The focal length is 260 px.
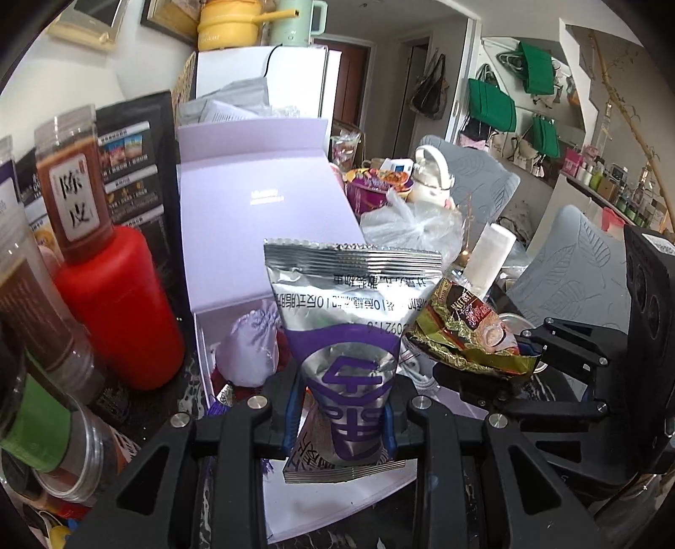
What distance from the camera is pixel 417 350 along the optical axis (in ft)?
0.87

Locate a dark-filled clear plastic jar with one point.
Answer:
(25, 304)

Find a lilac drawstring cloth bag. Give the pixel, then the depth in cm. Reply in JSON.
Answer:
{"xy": [249, 351], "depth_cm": 18.3}

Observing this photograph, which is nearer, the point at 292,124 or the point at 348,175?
the point at 292,124

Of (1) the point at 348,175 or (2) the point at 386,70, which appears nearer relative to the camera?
(1) the point at 348,175

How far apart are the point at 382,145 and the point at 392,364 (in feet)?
11.29

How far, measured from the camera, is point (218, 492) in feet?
0.14

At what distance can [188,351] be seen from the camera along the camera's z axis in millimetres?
259

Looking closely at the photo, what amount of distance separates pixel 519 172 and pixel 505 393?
236.4 cm

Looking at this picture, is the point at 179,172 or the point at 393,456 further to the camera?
the point at 179,172

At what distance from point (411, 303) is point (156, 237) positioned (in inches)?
11.34

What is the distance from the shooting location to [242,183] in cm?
30.4

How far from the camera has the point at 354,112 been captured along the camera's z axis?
3163 mm

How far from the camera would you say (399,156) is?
2.69m

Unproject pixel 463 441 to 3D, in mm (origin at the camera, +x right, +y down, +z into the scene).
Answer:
(39, 48, 62)

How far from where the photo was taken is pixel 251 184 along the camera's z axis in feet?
1.01

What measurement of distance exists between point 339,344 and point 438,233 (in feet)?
0.99

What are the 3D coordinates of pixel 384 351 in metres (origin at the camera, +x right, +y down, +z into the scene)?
(0.015, 0.021, 0.079)

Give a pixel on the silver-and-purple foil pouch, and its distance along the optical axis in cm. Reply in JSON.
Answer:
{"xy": [350, 334], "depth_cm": 8.0}

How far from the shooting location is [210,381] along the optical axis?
202mm
